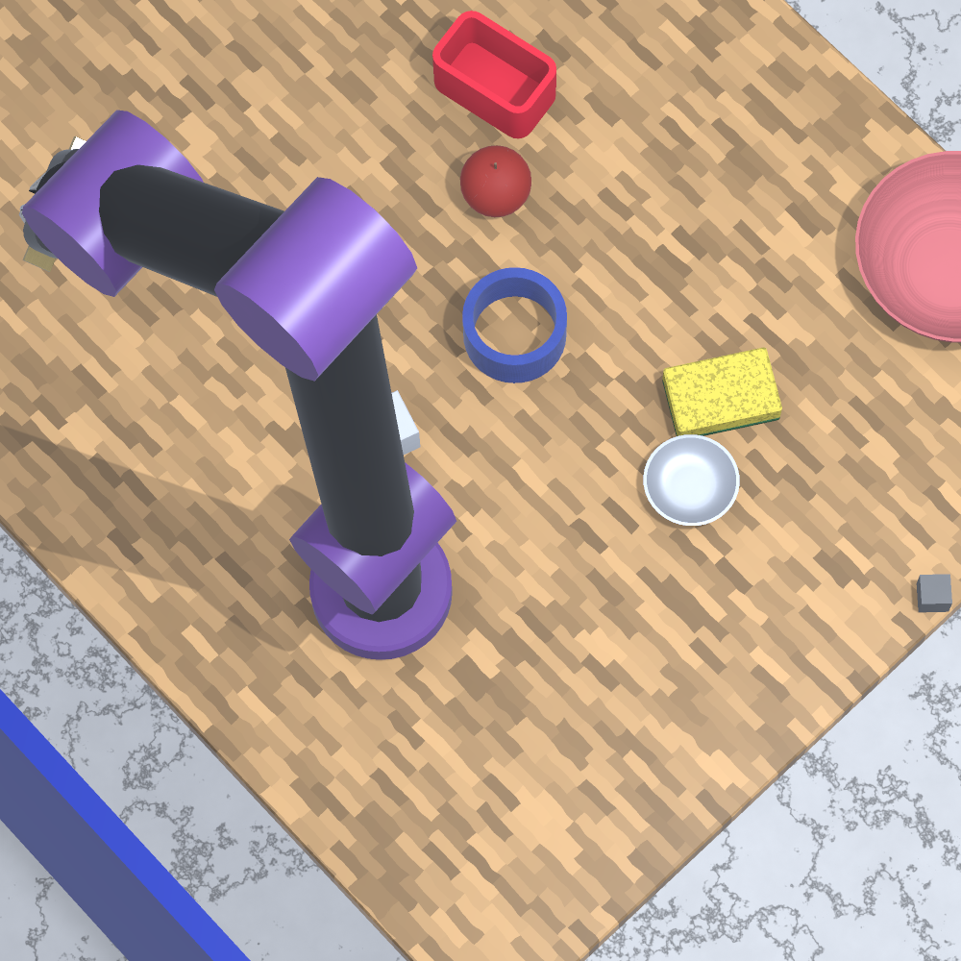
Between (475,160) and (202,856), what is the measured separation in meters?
0.964

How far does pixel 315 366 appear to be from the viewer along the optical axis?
2.332m

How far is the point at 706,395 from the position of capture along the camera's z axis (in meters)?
3.071

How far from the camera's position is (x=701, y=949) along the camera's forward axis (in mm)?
3661

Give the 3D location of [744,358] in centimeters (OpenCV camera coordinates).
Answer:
(24.1, -11.1, 308.1)

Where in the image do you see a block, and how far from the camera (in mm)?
(934, 593), 3011 mm

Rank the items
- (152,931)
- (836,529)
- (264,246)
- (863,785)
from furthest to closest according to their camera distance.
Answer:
(863,785) > (836,529) > (152,931) > (264,246)

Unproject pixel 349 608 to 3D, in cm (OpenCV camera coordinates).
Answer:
(-11.7, 11.4, 300.4)

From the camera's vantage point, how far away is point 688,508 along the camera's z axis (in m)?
3.063

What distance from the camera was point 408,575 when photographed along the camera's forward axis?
291.0cm

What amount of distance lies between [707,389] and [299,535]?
44.9cm

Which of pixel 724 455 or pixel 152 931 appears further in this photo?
pixel 724 455

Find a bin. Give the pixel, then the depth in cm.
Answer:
[494,74], 320.2 cm

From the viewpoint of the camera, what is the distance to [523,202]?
3131 millimetres

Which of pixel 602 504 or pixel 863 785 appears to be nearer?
pixel 602 504

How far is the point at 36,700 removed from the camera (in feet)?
12.329

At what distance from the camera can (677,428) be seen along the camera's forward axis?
3.063m

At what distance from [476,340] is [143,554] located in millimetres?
359

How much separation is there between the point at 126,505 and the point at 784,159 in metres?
0.697
